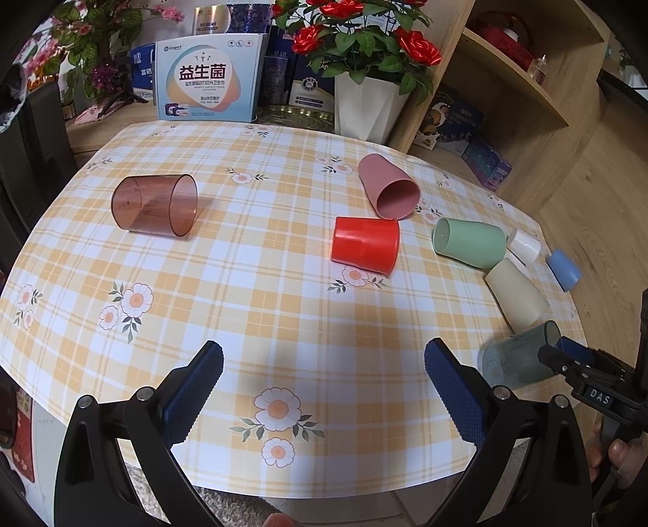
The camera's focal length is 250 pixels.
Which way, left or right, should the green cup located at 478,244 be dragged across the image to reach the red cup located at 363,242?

left

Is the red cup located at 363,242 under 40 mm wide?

no

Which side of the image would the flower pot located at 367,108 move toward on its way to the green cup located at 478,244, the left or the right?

right

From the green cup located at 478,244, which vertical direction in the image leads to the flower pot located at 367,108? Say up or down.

up

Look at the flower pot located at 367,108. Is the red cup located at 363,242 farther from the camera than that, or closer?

closer

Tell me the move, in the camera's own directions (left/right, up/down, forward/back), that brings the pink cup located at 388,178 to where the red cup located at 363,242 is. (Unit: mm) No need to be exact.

left 47 / down 95 / back 62

